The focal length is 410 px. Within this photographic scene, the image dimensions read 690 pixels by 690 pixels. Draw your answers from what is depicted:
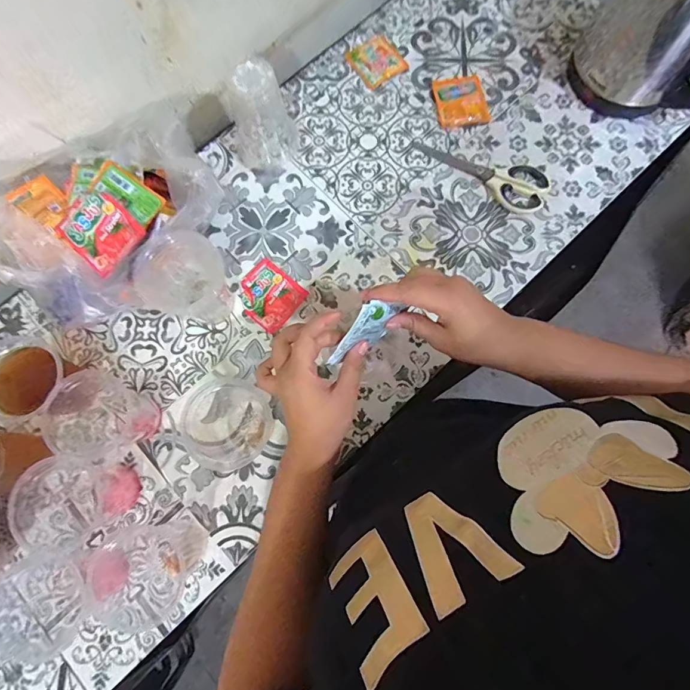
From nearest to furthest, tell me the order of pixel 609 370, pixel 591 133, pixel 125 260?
pixel 609 370 → pixel 125 260 → pixel 591 133

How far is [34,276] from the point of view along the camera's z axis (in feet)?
1.425

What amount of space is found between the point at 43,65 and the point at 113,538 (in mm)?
513

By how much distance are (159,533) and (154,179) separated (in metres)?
0.429

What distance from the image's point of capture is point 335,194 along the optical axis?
576 mm

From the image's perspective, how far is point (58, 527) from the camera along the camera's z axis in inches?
19.14

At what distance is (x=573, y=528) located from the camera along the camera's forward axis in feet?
0.640

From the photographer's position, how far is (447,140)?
1.935 ft

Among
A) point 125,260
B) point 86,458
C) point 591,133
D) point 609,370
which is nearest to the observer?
point 609,370

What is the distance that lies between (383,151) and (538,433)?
477 mm

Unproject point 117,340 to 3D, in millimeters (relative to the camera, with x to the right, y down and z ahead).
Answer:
(-297, -6, 536)

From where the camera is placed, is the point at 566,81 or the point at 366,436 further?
the point at 566,81

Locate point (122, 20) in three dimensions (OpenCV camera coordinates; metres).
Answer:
(-0.239, -0.348, 0.440)

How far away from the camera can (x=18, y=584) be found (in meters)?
0.470

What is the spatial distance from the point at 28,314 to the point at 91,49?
0.332 meters

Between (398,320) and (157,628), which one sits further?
(157,628)

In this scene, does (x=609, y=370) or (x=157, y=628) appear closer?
(x=609, y=370)

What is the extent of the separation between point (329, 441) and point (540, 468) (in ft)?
0.558

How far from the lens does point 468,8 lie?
2.085ft

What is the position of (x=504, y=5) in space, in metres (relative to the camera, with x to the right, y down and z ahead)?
(0.248, -0.527, 0.638)

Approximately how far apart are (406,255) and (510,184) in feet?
0.582

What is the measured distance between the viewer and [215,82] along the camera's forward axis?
57.8cm

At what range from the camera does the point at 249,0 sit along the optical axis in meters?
0.528
